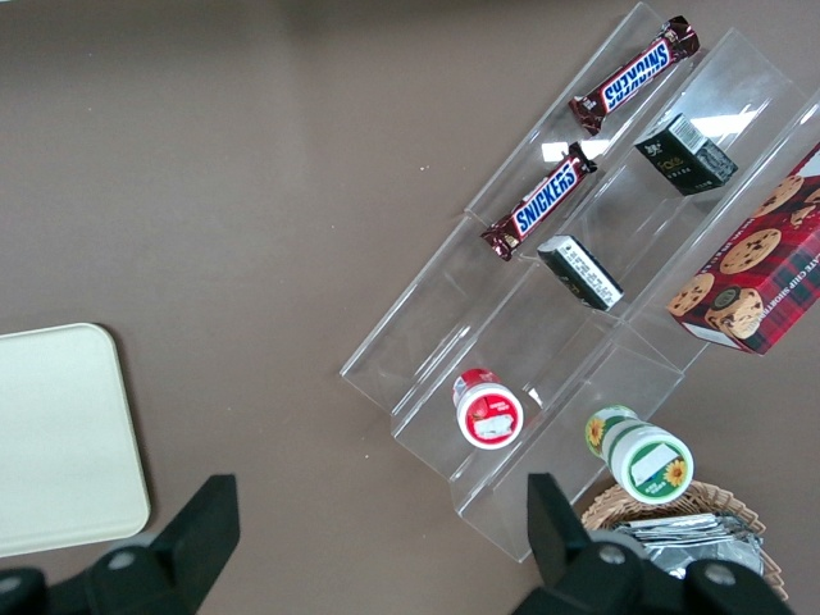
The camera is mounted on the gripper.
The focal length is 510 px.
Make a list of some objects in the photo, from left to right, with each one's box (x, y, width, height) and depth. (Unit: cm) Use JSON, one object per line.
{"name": "clear plastic tray", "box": [342, 31, 464, 529], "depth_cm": 59.4}
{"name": "white bottle red cap", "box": [454, 369, 70, 81], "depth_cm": 39.5}
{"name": "chocolate bar", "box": [482, 142, 115, 119], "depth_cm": 49.6}
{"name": "chocolate bar", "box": [537, 236, 86, 75], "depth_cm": 42.2}
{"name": "small black box", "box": [636, 114, 102, 81], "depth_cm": 42.8}

